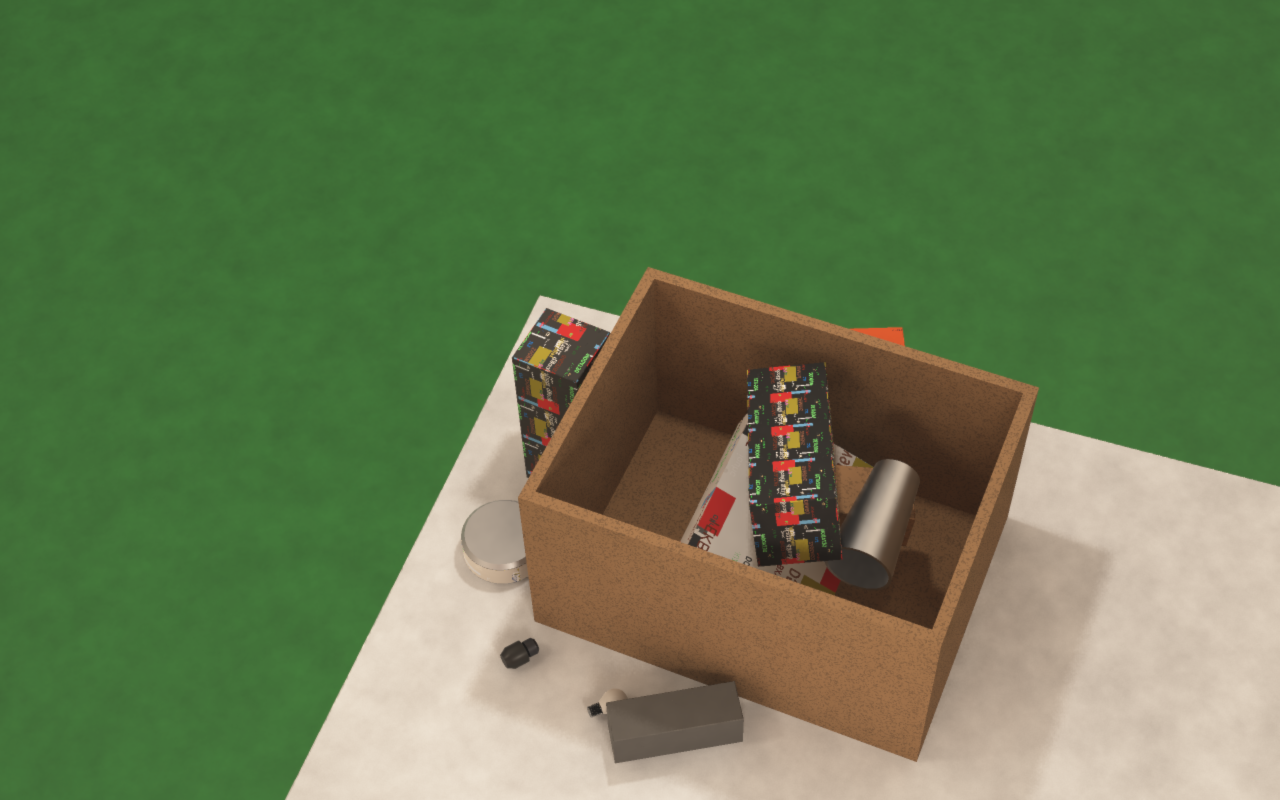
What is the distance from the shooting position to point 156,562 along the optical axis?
9.585 ft

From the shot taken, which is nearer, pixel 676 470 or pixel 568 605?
pixel 568 605

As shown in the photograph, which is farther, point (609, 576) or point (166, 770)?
point (166, 770)

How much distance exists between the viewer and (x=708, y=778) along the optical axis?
68.80 inches

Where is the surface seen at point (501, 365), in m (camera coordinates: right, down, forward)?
(-0.235, -0.059, 3.146)

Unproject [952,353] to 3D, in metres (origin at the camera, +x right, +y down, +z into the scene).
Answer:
(0.529, -0.079, 3.139)

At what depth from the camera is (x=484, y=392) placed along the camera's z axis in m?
3.112

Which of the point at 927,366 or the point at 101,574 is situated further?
the point at 101,574

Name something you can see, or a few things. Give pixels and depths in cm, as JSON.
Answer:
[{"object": "box", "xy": [792, 466], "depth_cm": 167.6}, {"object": "plug", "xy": [519, 653], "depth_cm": 180.9}]

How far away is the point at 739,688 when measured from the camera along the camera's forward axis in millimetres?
1786

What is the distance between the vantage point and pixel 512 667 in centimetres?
181.2

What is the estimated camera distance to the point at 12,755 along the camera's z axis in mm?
2723

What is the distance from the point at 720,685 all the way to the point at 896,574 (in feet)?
0.783

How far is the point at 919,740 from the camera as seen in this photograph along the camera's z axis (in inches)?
67.67

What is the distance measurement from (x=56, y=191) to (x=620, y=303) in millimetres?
1082

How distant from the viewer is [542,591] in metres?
1.800

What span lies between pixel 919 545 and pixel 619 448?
323 mm

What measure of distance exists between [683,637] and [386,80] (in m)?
2.078
